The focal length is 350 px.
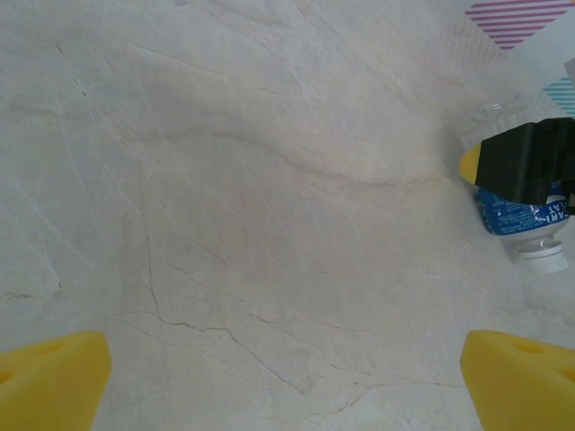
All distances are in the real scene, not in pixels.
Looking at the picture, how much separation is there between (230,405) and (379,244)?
149 millimetres

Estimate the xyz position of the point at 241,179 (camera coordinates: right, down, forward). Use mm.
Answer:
(-26, -23, 219)

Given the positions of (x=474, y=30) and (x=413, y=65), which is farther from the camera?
(x=474, y=30)

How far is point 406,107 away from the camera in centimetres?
32.7

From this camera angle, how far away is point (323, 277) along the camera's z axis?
9.00 inches

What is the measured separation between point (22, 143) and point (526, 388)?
0.21m

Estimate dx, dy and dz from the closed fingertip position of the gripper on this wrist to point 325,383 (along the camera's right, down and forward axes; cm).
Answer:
(2.5, 6.4, 11.5)

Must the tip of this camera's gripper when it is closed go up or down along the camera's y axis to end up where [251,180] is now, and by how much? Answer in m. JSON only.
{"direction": "up", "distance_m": 0.058}

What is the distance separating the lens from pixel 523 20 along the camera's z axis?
44.9 cm

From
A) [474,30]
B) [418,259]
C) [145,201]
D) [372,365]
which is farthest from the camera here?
[474,30]

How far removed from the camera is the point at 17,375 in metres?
0.07

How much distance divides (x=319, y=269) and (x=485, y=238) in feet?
0.64

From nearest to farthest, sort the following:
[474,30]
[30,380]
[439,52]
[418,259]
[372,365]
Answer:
1. [30,380]
2. [372,365]
3. [418,259]
4. [439,52]
5. [474,30]

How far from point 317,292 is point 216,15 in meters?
0.20

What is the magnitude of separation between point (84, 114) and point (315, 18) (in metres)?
0.21

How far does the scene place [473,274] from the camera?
304 mm

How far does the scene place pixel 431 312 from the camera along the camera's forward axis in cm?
26.7

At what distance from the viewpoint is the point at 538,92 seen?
1.624 ft

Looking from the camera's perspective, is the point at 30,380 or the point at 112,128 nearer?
the point at 30,380

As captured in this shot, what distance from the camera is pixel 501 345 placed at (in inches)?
3.10

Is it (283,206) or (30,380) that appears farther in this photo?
(283,206)

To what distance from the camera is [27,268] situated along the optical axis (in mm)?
154

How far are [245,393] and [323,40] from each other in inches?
10.67

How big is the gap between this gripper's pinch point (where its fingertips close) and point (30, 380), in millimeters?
55

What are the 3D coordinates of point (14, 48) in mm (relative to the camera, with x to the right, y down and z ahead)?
(-135, -85, 177)

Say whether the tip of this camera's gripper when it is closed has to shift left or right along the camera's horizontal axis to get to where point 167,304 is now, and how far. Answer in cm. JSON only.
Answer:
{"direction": "left", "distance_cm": 5.9}

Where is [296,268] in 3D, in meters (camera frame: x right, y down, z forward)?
(0.008, 0.032, 0.220)
